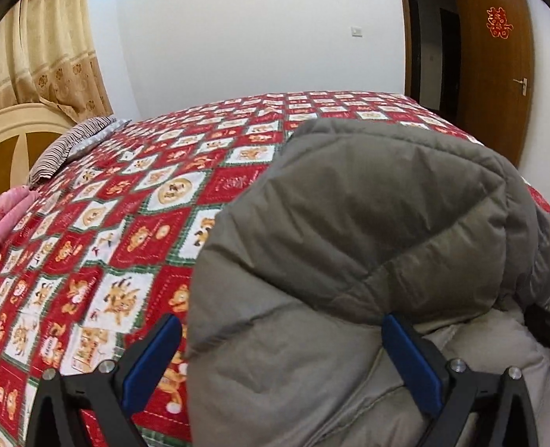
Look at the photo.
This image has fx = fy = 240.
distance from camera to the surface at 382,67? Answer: It's roughly 160.0 centimeters from the lens.
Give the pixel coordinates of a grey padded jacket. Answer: 357,261
